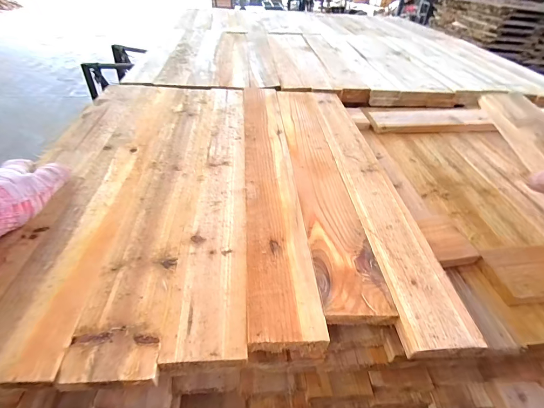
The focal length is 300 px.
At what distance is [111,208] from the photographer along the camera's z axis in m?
0.316

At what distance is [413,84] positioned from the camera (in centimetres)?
66.3

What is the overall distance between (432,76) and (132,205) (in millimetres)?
706

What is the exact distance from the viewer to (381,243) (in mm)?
307

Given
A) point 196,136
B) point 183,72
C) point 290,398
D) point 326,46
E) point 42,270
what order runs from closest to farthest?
point 42,270, point 290,398, point 196,136, point 183,72, point 326,46

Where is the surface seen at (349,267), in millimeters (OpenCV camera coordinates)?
(72, 59, 282)

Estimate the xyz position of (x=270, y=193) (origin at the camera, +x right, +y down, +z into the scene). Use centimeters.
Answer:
(-0.2, -1.2, 35.6)

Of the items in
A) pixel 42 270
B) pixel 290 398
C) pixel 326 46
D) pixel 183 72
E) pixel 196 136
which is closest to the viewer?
pixel 42 270

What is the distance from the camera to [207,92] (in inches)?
22.06

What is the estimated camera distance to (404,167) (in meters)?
0.476

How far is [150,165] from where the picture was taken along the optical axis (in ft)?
1.233

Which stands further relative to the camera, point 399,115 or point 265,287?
point 399,115

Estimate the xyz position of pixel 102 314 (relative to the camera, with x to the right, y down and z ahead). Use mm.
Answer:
(-129, 84, 229)

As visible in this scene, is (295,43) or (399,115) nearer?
(399,115)

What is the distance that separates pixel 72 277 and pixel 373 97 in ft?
1.984

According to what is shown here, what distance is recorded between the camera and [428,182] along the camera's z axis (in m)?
0.449

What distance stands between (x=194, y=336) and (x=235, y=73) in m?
0.575

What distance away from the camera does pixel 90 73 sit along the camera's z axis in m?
1.758

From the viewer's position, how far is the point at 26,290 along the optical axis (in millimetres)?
239

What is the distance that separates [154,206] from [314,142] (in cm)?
24.8

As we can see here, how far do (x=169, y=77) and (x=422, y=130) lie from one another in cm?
49.9

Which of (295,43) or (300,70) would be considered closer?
(300,70)

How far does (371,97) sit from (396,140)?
0.476 ft
